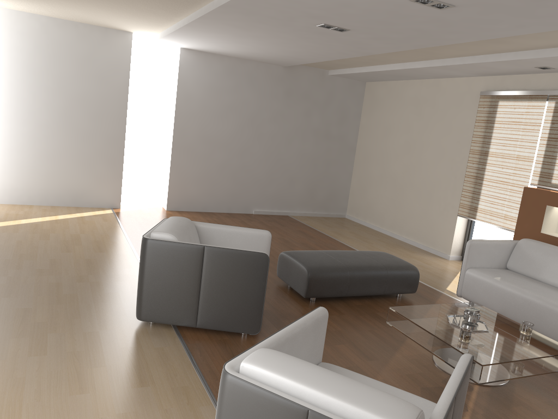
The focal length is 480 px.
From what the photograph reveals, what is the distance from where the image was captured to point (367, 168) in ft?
28.2

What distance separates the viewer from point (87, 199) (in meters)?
7.17

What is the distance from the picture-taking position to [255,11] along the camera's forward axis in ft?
14.2

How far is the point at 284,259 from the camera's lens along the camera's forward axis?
471 centimetres

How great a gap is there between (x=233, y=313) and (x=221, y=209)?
4.76m

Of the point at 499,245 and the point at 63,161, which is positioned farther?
the point at 63,161

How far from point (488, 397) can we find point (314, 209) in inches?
233

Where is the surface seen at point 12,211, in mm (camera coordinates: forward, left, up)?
(6347, 3496, -32)

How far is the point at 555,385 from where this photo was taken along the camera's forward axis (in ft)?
11.1

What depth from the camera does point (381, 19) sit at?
405 cm

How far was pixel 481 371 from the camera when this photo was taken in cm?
287

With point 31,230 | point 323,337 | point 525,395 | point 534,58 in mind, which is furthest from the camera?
point 31,230

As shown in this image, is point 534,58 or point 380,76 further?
point 380,76

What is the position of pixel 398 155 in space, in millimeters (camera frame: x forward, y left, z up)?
(7849, -1943, 872)

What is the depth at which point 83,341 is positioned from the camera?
3.16 metres

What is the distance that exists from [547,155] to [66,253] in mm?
5346

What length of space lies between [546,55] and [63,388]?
4.95m

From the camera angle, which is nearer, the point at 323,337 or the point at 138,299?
the point at 323,337

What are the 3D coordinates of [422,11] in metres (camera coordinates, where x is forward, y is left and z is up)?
(3.64, -1.08, 1.49)

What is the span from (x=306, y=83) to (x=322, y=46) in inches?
102

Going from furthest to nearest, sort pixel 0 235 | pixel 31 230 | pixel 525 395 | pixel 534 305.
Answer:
pixel 31 230 → pixel 0 235 → pixel 534 305 → pixel 525 395

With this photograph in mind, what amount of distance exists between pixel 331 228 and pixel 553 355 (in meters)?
4.95

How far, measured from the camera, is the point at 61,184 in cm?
699
